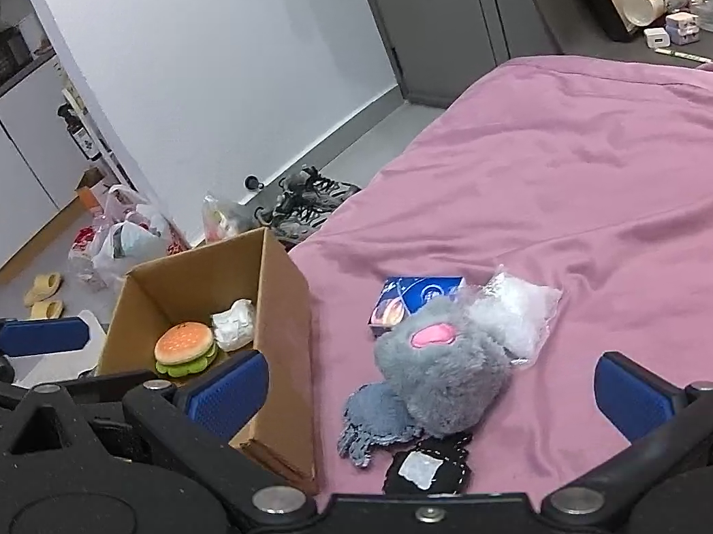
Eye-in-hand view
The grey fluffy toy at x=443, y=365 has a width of 6.6 cm.
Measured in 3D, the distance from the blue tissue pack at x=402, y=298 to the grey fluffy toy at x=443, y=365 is 13.9 cm.
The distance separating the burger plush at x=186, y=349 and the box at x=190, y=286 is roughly 6.1 cm.
